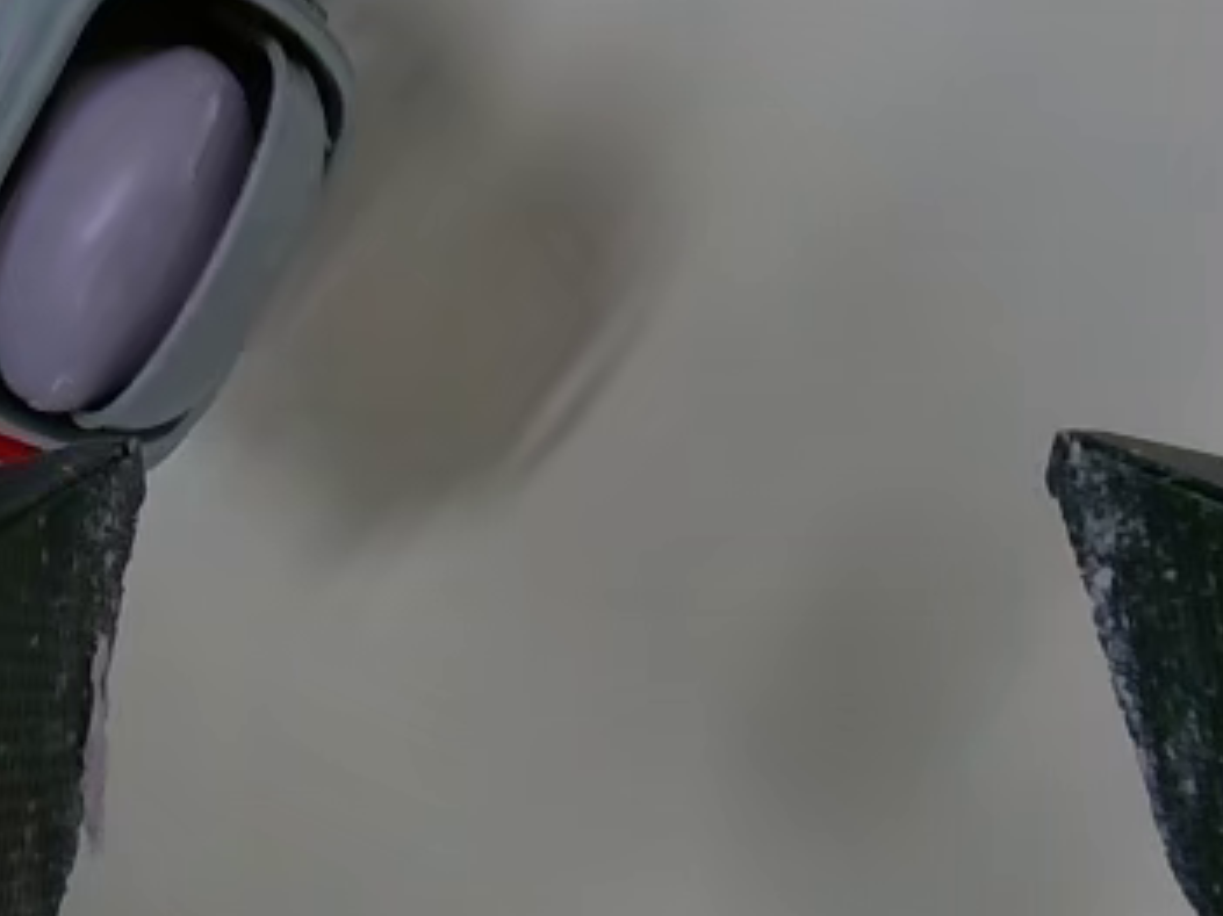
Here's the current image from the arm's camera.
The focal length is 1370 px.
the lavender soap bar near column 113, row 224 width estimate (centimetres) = 2.6
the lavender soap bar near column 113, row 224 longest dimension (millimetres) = 49
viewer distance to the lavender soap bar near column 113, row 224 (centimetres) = 16.6
